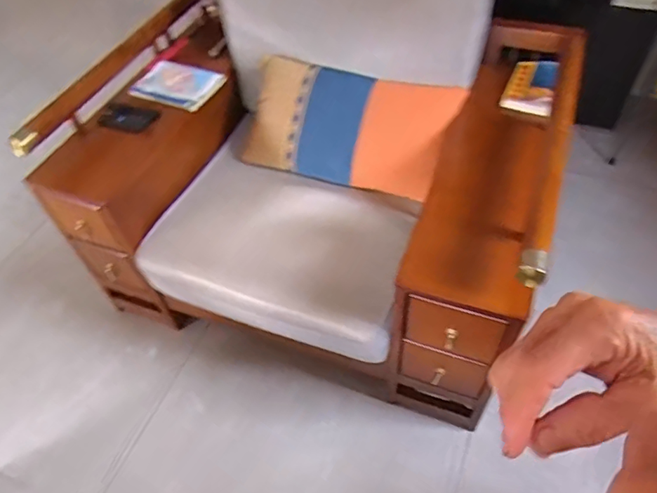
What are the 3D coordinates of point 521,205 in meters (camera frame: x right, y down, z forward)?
(0.369, -0.079, 0.969)

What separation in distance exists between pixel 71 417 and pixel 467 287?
3.845ft

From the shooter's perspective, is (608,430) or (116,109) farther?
(116,109)

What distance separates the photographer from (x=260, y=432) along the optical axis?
1339 millimetres

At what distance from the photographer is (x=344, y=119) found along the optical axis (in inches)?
52.91

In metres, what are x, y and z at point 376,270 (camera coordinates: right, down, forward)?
(0.107, 0.053, 1.131)

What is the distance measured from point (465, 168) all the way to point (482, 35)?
294mm

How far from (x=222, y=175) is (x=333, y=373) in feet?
1.940

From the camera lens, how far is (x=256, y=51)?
1.369 m

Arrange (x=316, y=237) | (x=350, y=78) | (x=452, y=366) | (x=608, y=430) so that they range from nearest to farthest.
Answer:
(x=608, y=430) < (x=452, y=366) < (x=316, y=237) < (x=350, y=78)

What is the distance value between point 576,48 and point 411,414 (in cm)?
99.5

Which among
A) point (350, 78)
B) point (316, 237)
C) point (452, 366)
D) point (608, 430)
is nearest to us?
point (608, 430)

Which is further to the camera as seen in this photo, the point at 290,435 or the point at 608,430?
the point at 290,435

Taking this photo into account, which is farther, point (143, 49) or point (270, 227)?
point (143, 49)

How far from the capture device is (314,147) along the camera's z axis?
1.353 meters

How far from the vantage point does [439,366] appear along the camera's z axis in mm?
1109

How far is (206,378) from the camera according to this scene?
142.9 cm

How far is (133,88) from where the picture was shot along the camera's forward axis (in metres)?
1.328

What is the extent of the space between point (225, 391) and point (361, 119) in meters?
0.828

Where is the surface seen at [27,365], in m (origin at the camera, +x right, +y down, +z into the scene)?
(-0.894, 0.353, 1.501)

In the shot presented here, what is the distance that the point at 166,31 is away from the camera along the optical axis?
149.3 cm

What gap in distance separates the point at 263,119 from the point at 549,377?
1.244m

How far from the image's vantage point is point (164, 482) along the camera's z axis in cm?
127.5
